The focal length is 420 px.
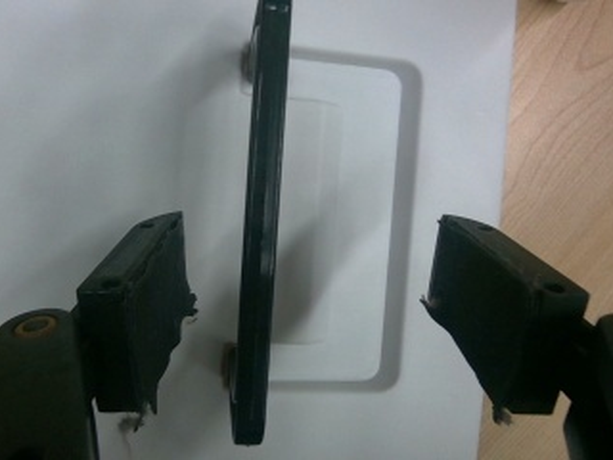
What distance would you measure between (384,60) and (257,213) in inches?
3.45

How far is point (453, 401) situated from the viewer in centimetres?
15.3

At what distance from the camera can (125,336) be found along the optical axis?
6.7cm

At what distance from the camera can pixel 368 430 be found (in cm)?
14.7

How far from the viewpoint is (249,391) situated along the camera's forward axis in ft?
0.30

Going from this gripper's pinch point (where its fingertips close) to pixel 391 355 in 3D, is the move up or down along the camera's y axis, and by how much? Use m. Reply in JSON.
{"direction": "down", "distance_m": 0.037}

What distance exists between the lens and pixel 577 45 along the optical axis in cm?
18.2

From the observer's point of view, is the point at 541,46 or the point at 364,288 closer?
the point at 364,288

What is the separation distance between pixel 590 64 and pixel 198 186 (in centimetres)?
17.1

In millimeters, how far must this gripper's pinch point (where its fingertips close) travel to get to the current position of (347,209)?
36

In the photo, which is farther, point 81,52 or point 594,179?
point 594,179

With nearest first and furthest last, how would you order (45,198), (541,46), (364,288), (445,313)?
1. (445,313)
2. (45,198)
3. (364,288)
4. (541,46)

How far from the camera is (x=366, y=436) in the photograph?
14.7 centimetres

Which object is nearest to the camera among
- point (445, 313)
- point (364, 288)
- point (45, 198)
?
point (445, 313)

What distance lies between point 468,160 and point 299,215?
6.2cm

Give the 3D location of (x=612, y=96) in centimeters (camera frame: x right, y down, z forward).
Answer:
(12.9, -5.6, 18.6)

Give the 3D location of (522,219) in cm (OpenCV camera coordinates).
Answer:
(8.9, -0.4, 18.1)

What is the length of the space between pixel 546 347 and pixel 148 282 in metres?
0.07

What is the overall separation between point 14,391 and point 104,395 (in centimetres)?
2.0

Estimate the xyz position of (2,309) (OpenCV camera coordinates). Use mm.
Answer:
(-96, 25, 123)

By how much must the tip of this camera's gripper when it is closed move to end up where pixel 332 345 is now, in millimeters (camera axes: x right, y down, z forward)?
(9, 33, 32)

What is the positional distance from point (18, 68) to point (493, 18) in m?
0.16

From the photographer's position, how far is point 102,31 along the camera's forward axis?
12.5 centimetres

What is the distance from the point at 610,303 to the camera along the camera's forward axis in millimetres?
190

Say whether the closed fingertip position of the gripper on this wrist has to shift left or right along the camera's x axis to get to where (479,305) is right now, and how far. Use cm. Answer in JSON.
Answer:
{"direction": "right", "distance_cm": 3.5}

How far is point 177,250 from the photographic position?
9.4 cm

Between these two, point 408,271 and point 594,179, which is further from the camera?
point 594,179
